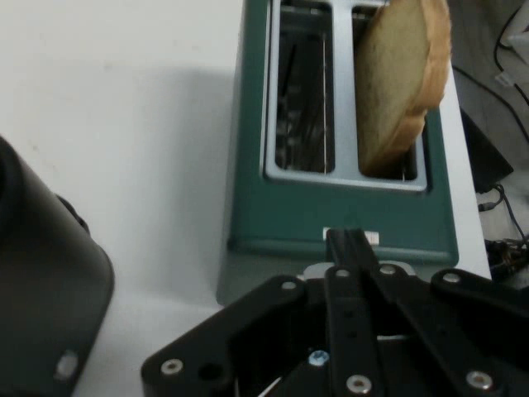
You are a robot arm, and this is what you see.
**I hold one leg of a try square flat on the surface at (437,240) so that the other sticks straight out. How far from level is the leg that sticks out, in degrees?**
89

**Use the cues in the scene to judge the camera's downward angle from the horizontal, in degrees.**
65

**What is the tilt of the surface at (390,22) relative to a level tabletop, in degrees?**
83

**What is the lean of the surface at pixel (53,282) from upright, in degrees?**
3

